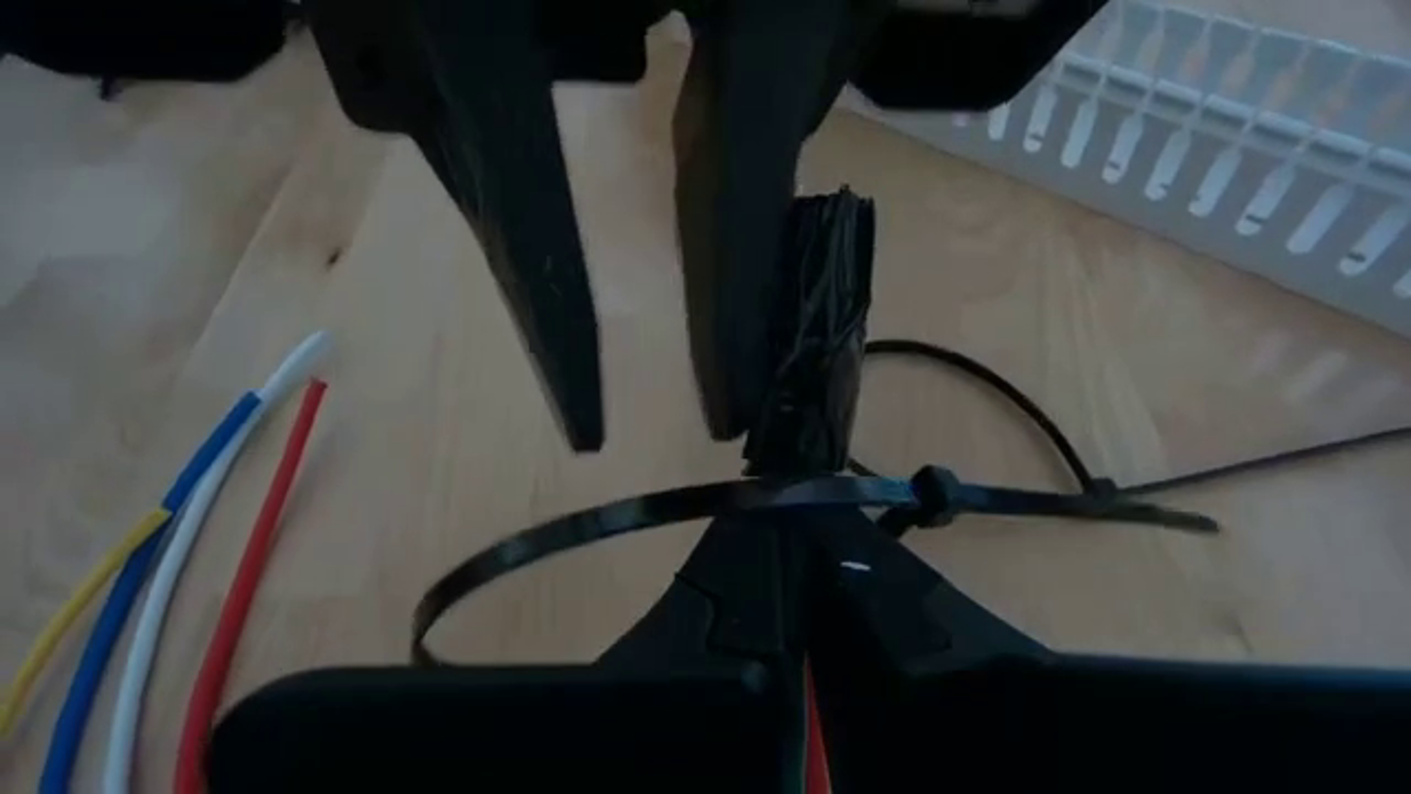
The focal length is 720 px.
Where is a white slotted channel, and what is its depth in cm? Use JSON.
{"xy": [1235, 137], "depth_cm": 20.6}
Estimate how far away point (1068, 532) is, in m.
0.185
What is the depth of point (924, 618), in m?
0.066
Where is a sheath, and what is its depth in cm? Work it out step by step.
Pixel: (814, 312)
Edge pixels: (793, 472), (837, 193)
Apparent span = sqrt((837 - 793)**2 + (472 - 193)**2) = 282 px
Actual span ~ 4.1 cm
Depth = focal length * actual span / apparent span = 720 * 4.1 / 282 = 10.5 cm
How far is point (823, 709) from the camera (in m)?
0.083
